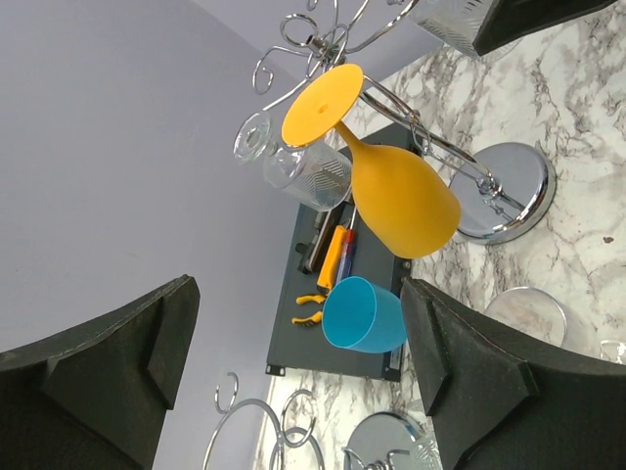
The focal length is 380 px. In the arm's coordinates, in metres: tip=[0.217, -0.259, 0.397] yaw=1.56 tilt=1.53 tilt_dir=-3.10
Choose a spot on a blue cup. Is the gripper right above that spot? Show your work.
Blue cup: pixel (362, 320)
Where the gripper would land: (620, 420)
Offset right in the image ≈ -0.202 m
Offset up in the image ≈ 0.134 m
Image right, in the arm's axes = (cos(yaw), sin(yaw)) = (cos(1.56), sin(1.56)) = (0.011, 1.000)
Image up, in the arm's axes = (-sin(yaw), cos(yaw)) = (-1.000, 0.011)
Move = offset right × image right + offset up × image up = -0.202 × (0.011, 1.000) + 0.134 × (-1.000, 0.011) = (-0.136, -0.201) m
Goal = tip + move = (0.217, -0.259) + (-0.136, -0.201) = (0.081, -0.460) m
Distance to move = √((-0.136)² + (-0.201)²) = 0.243 m
Lined up (within 0.02 m)? 0.243 ≥ 0.02, so no
